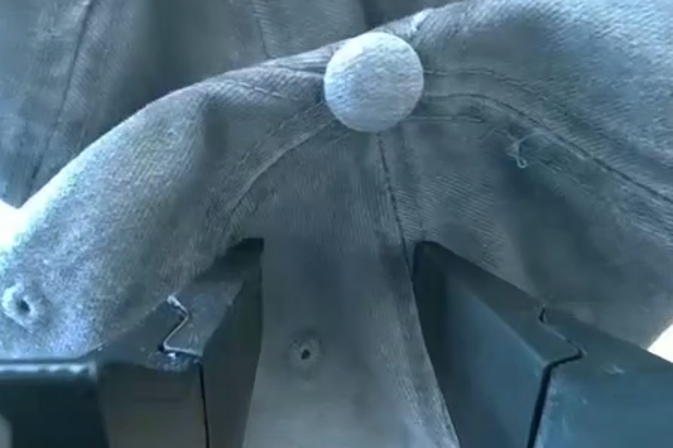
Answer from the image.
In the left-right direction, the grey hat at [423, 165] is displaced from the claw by 1.4 centimeters to the right.
